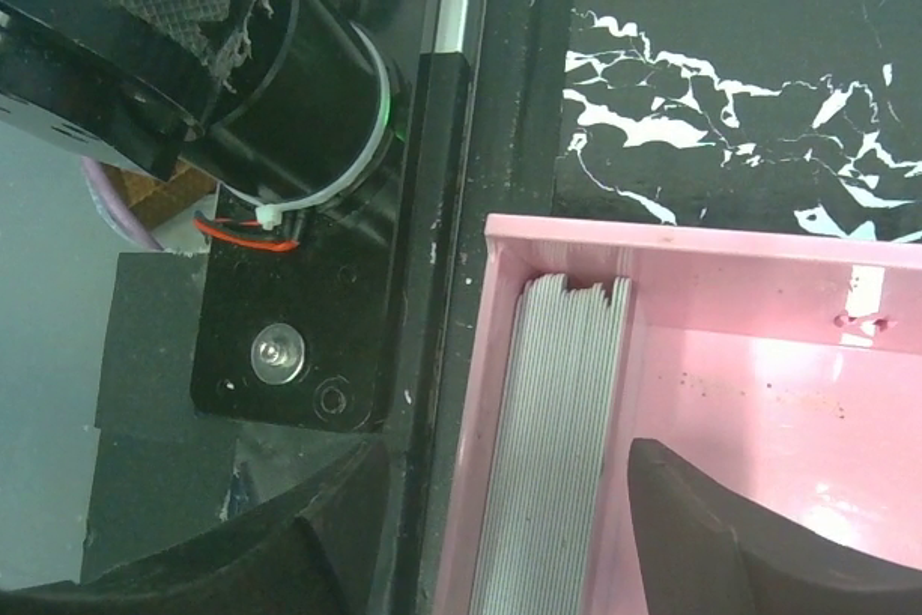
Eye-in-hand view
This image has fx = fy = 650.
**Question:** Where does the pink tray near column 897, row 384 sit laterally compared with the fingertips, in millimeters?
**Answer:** 105 millimeters right or so.

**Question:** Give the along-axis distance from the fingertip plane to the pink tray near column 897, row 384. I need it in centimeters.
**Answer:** Roughly 1.9 centimeters ahead of the tips.

